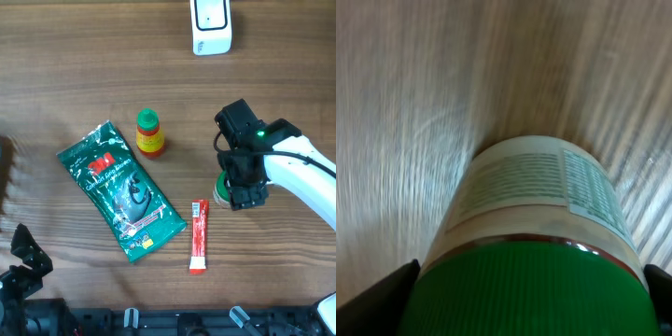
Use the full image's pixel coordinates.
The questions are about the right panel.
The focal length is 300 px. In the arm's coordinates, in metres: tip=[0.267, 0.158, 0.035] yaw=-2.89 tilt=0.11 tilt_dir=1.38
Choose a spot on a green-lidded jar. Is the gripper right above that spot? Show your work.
Green-lidded jar: at (534, 200)
Spot straight below the gripper: (536, 191)
Offset right in the image: about 0.000 m
Offset up in the image: about 0.028 m, ignoring height (the point only appears below the landing spot because of the viewpoint)
Image right, in the arm's axes = (cos(yaw), sin(yaw)) = (cos(-2.89), sin(-2.89)) = (-0.969, -0.249)
Image up, in the arm's axes = (-sin(yaw), cos(yaw)) = (0.249, -0.969)
Move = offset right * image right + offset up * image up = 0.000 * (-0.969, -0.249) + 0.028 * (0.249, -0.969) = (0.007, -0.027) m
Target = tip + move = (0.267, 0.158) + (0.007, -0.027) = (0.274, 0.131) m
Distance to move = sqrt(0.007^2 + (-0.027)^2) = 0.028 m
Lined up (within 0.02 m)? 0.028 >= 0.02, so no
